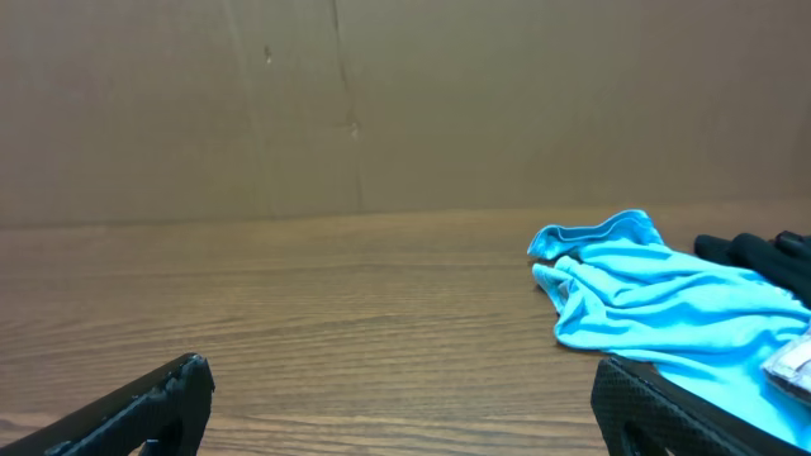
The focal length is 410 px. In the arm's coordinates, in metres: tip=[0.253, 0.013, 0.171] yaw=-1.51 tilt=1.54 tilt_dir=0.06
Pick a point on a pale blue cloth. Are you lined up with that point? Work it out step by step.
Pale blue cloth: at (677, 310)
Going straight down, the gripper lands: below the image
Offset right in the image ≈ 0.221 m
Offset up in the image ≈ 0.210 m
Image right, in the arm's axes = (cos(yaw), sin(yaw)) = (cos(-1.51), sin(-1.51)) = (0.061, -0.998)
Image up, in the arm's axes = (-sin(yaw), cos(yaw)) = (0.998, 0.061)
Move = offset right * image right + offset up * image up = 0.221 * (0.061, -0.998) + 0.210 * (0.998, 0.061) = (0.223, -0.208) m
Goal = tip + move = (0.253, 0.013) + (0.223, -0.208) = (0.476, -0.195) m
Length of the move = sqrt(0.223^2 + (-0.208)^2) = 0.305 m
Lined up (within 0.02 m)? 0.305 >= 0.02, so no
